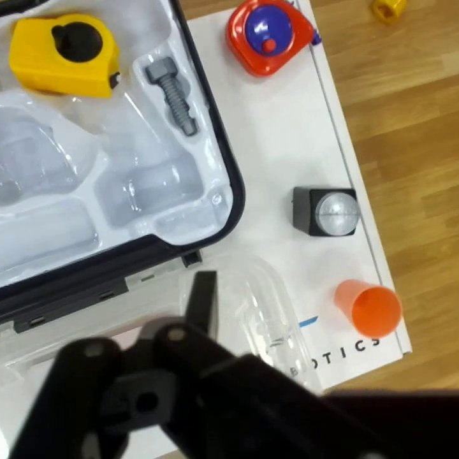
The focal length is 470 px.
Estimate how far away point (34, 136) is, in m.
0.33
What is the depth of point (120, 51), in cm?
31.6
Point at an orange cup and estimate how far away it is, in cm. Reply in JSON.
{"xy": [361, 307], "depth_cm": 35.3}
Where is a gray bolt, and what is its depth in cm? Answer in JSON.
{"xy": [172, 95], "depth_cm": 31.2}
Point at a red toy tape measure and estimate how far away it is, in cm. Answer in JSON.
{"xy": [265, 37], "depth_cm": 33.7}
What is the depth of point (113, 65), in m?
0.31
